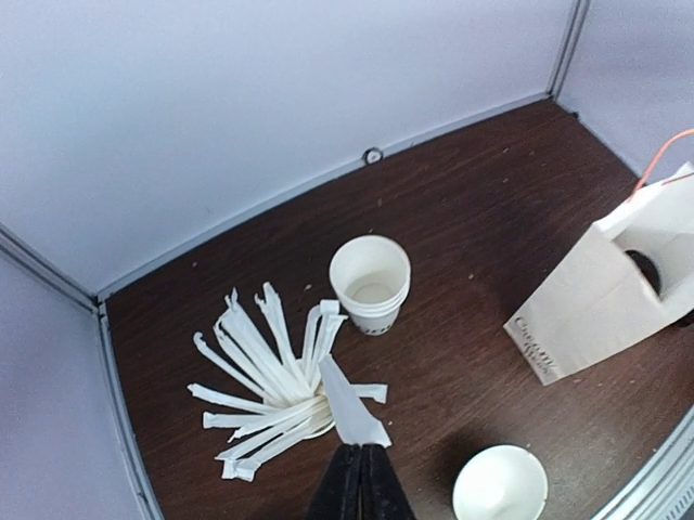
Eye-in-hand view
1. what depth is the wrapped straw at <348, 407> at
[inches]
It's roughly 4.8 inches from the lens.
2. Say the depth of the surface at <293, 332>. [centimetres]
Approximately 52.6 centimetres.
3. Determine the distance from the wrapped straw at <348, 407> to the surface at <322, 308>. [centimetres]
About 17.8 centimetres apart.
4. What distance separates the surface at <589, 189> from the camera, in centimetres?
Depth: 61.7 centimetres.
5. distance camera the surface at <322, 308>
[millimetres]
Approximately 296 millimetres.
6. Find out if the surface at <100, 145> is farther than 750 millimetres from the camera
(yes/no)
No
